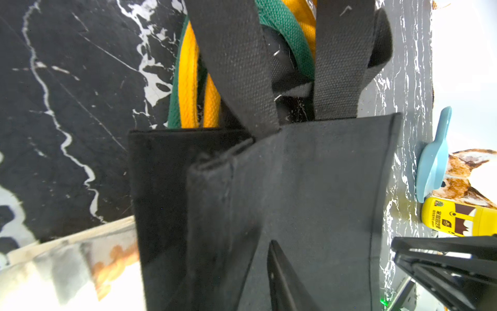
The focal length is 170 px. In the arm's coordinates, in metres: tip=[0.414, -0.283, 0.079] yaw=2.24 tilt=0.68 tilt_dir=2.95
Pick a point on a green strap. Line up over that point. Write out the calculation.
Green strap: at (173, 117)
Spot straight below the gripper: (204, 211)
Error right in the image ≈ -0.027 m
Error up in the image ≈ 0.071 m
Image right, in the arm's axes = (cos(yaw), sin(yaw)) = (cos(2.24), sin(2.24)) = (-0.620, 0.784)
Image up, in the arm's axes = (-sin(yaw), cos(yaw)) = (-0.784, -0.620)
Move = error right × image right + error up × image up = -0.027 × (-0.620, 0.784) + 0.071 × (-0.784, -0.620) = (-0.039, -0.065) m
New position = tip + move = (0.414, -0.283) + (-0.039, -0.065) = (0.375, -0.348) m
Distance to move = √((-0.039)² + (-0.065)²) = 0.076 m
Lined up before the move (within 0.02 m)? 0.076 ≥ 0.02, so no
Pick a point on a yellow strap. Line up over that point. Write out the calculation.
Yellow strap: at (190, 79)
Spot straight below the gripper: (204, 211)
Error right in the image ≈ -0.018 m
Error up in the image ≈ 0.091 m
Image right, in the arm's axes = (cos(yaw), sin(yaw)) = (cos(2.24), sin(2.24)) = (-0.620, 0.784)
Image up, in the arm's axes = (-sin(yaw), cos(yaw)) = (-0.784, -0.620)
Move = error right × image right + error up × image up = -0.018 × (-0.620, 0.784) + 0.091 × (-0.784, -0.620) = (-0.060, -0.071) m
New position = tip + move = (0.414, -0.283) + (-0.060, -0.071) = (0.354, -0.354) m
Distance to move = √((-0.060)² + (-0.071)²) = 0.093 m
Lined up before the move (within 0.02 m)? 0.093 ≥ 0.02, so no
